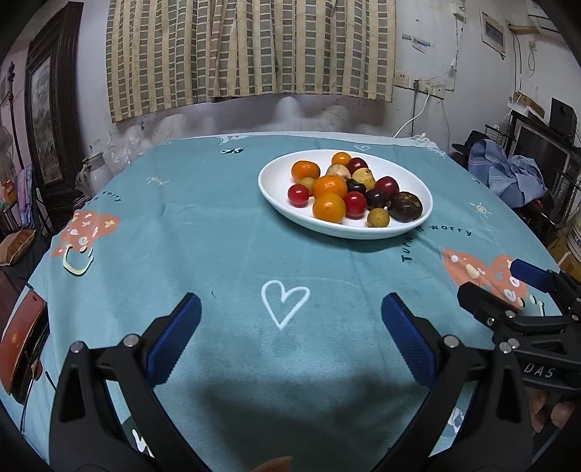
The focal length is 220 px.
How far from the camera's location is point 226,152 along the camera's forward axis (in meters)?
0.46

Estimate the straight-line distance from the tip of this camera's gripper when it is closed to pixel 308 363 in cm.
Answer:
6.5

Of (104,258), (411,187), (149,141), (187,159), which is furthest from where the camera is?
(149,141)

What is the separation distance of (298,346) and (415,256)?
6.51 inches

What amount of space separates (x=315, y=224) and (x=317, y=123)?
3.164ft

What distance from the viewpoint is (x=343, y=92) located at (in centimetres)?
80.2

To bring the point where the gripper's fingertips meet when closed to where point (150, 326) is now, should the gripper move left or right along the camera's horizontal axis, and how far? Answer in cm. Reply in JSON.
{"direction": "left", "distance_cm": 5.8}

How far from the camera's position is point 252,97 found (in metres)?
0.93

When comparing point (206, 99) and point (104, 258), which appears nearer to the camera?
point (104, 258)

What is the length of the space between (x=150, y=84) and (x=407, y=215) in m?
1.21

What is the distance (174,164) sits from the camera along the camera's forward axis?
0.42m

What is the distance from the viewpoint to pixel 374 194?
10.83 inches

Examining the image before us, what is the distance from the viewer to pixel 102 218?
10.58 inches

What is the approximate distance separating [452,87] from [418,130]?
0.40 m

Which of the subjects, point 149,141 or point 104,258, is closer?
point 104,258

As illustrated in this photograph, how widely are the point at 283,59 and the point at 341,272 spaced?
1023mm

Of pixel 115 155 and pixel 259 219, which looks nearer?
pixel 259 219

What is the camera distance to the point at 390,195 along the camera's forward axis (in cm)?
28.3

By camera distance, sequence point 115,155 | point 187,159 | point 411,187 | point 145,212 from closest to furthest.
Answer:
point 145,212 < point 411,187 < point 187,159 < point 115,155

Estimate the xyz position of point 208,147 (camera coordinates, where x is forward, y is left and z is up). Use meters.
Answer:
(0.504, 0.203, 0.207)

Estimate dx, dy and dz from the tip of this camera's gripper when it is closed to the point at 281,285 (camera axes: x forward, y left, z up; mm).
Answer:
(69, 8, -16)

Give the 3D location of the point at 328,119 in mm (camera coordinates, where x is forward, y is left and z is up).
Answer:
(1009, -193, 557)

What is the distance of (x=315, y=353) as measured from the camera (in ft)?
0.48

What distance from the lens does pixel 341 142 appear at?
54.4cm

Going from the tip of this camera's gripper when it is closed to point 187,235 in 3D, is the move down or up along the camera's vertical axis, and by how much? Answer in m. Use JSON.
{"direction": "up", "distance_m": 0.029}

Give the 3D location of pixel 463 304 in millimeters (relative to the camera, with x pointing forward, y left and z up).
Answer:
(110, -116, -49)

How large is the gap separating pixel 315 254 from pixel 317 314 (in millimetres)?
73
